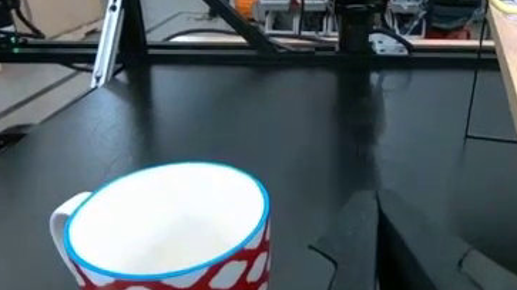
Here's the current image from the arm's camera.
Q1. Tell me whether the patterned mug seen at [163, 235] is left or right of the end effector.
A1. left

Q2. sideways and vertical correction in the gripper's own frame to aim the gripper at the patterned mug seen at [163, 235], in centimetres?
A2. left: 9.3 centimetres and down: 7.3 centimetres

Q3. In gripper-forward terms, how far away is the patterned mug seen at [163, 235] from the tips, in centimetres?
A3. 9.8 centimetres

